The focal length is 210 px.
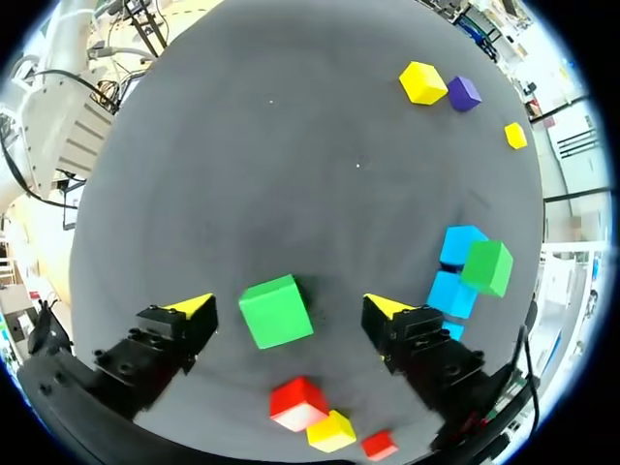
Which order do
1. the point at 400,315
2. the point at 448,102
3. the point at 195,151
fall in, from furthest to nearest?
1. the point at 448,102
2. the point at 195,151
3. the point at 400,315

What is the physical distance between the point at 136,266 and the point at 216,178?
91 millimetres

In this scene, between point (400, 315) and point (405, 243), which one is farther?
point (405, 243)

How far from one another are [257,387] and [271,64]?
0.258m

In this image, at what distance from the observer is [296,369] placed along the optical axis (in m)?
0.121

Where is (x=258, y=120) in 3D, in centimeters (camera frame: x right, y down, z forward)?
(-2.6, -7.2, 12.7)

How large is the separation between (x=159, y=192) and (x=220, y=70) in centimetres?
11.2

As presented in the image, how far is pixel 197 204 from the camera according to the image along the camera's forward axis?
0.121 meters

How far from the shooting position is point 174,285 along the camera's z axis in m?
0.117

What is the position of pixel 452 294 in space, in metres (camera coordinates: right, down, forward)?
(0.112, 0.049, 0.109)

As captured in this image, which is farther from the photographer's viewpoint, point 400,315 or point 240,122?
point 240,122

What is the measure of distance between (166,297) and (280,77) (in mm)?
185

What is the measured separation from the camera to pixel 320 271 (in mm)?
126

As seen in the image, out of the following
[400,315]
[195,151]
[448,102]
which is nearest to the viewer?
[400,315]

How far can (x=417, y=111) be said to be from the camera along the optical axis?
0.458 ft

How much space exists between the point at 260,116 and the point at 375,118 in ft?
0.286

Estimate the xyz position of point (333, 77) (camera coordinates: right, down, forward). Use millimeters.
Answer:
(31, -122, 134)

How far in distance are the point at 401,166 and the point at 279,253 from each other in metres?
0.109

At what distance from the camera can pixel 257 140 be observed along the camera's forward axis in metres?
0.126

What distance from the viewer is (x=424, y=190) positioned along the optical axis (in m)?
0.136

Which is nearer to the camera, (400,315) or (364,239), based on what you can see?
(400,315)

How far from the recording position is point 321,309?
12.5cm

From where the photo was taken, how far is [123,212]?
115mm
